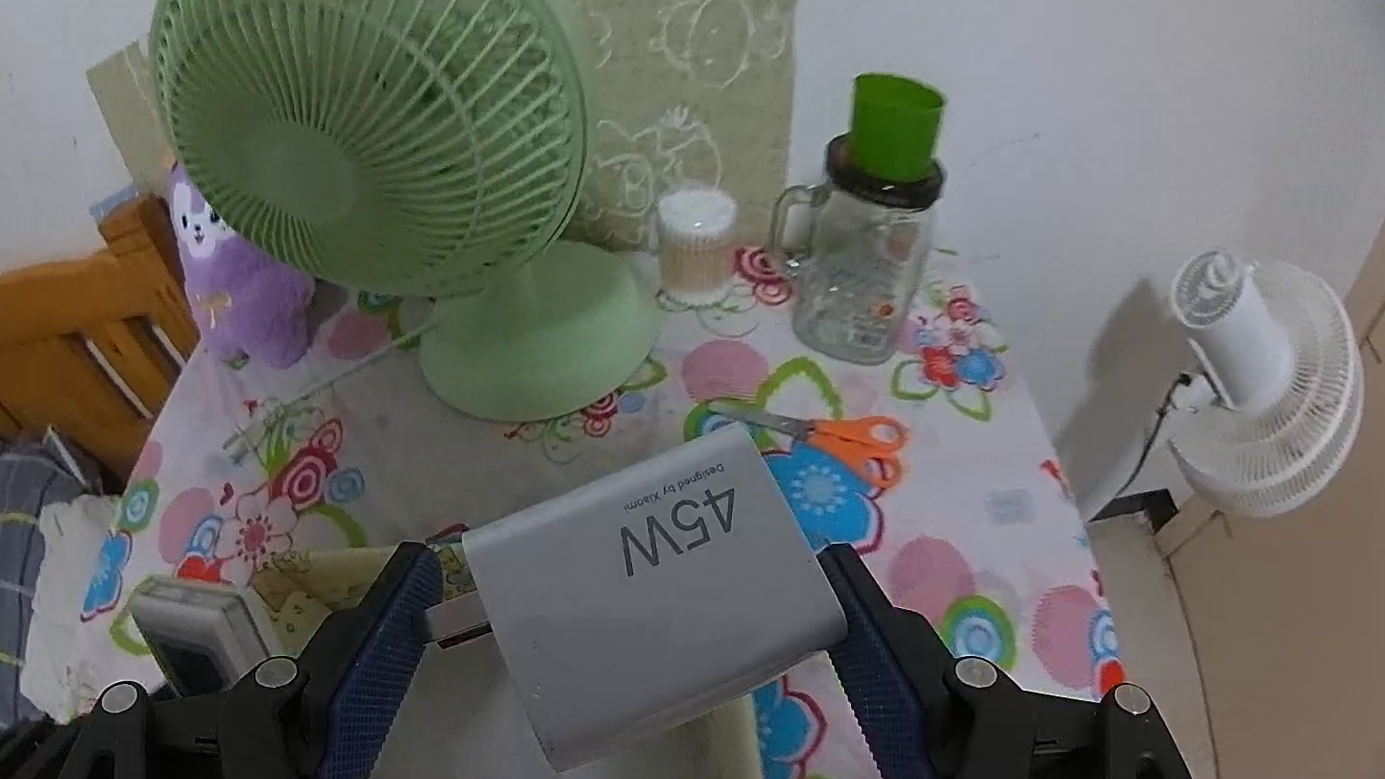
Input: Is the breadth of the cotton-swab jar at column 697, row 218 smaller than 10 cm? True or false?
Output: true
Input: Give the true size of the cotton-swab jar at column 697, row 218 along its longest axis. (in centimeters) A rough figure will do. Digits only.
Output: 9
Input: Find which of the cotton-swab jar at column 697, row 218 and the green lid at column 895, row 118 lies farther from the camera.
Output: cotton-swab jar
